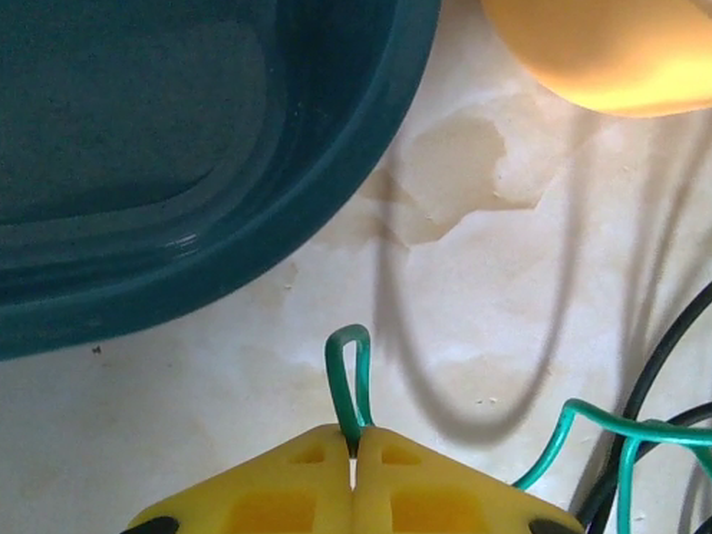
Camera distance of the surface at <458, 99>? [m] ~0.138 metres.
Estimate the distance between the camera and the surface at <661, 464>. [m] ~0.144 metres.
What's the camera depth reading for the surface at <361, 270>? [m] ~0.132 metres.
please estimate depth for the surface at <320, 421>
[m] ~0.129 metres.
